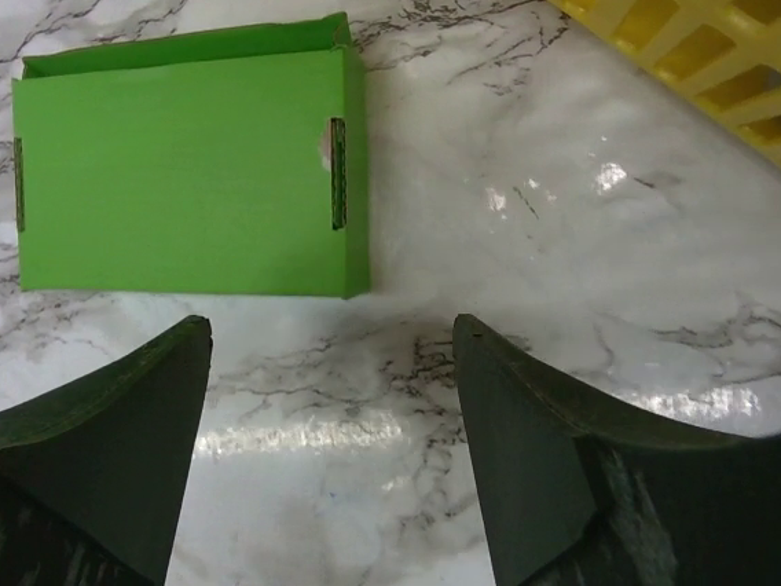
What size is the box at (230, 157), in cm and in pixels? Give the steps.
Real size: about 13.1 cm
Opposite edges: (14, 164), (367, 154)
Size in pixels = sqrt((367 - 14)^2 + (164 - 154)^2) = 353 px
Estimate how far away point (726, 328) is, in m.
0.169
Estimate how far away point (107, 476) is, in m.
0.088
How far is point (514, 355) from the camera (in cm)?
11.2
